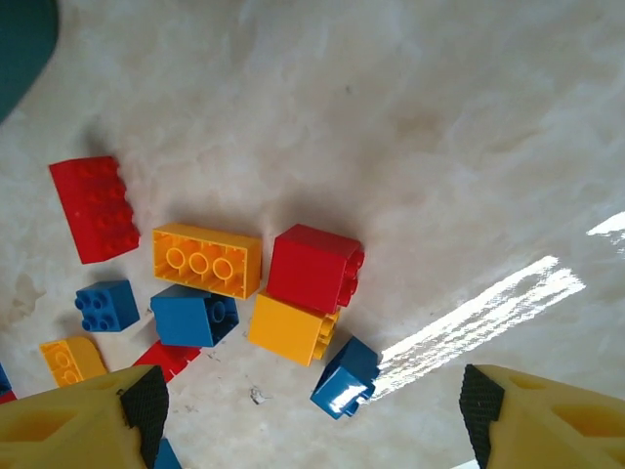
**Question:** If the camera were centred on the long orange brick @ <206, 258> and should pan to centre the red cube @ <313, 268>, which pan direction would be an error, right or left?
[1] left
[2] right
**Answer:** 1

**Question:** If the small blue brick @ <345, 377> slides left in the image, does the sideways gap between it and the long orange brick @ <206, 258> get smaller?
[1] no
[2] yes
**Answer:** 2

